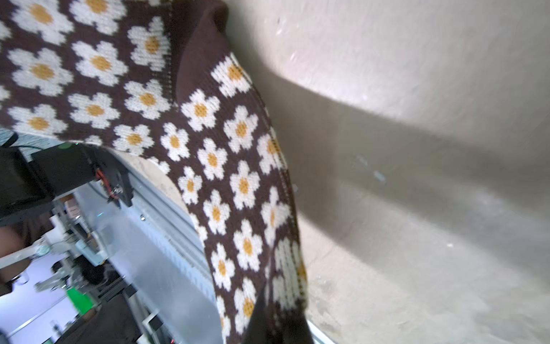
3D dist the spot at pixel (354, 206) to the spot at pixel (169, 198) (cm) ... 22.0
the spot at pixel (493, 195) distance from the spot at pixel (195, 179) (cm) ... 13.2
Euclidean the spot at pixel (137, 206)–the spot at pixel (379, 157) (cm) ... 35.3
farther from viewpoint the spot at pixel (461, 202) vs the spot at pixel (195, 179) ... spot at pixel (195, 179)
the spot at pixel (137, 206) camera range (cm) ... 35.4
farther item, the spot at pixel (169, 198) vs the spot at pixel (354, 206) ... spot at pixel (169, 198)
